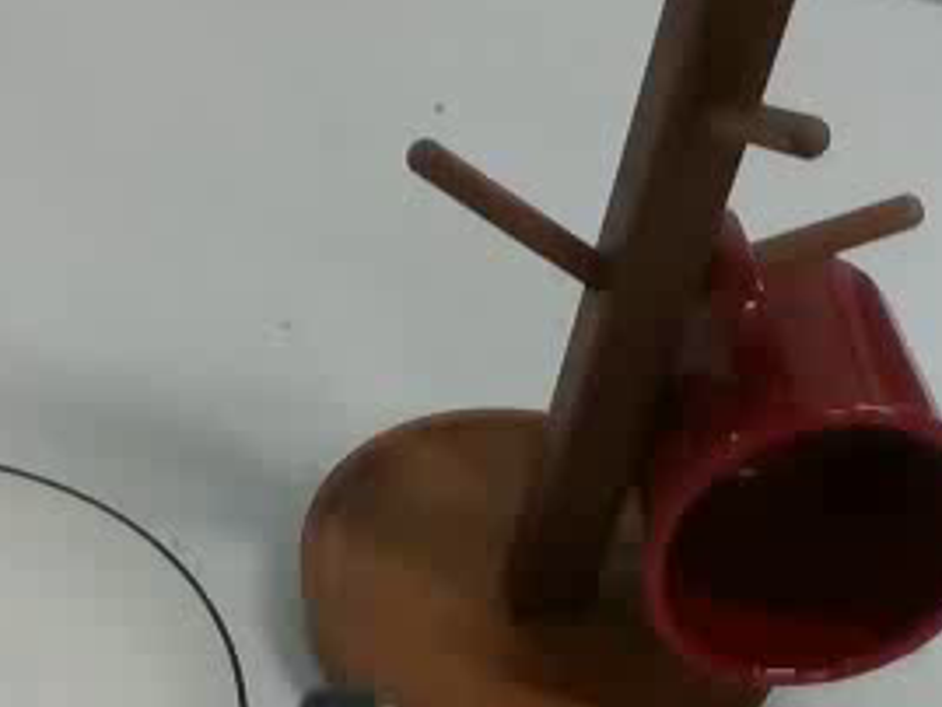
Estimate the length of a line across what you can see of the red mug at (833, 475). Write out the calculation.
Real size: about 11.3 cm
Edge pixels: (768, 682), (887, 305)
Size in pixels = sqrt((887 - 768)^2 + (682 - 305)^2) = 395 px
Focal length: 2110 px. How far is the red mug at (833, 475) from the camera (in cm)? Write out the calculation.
Distance = focal length * real size / size in pixels = 2110 * 11.3 / 395 = 60.4 cm
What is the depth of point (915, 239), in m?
0.865
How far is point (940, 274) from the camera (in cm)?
85.1
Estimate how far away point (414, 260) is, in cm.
78.0
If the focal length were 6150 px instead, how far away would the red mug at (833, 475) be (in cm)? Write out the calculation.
Distance = focal length * real size / size in pixels = 6150 * 11.3 / 395 = 175.9 cm
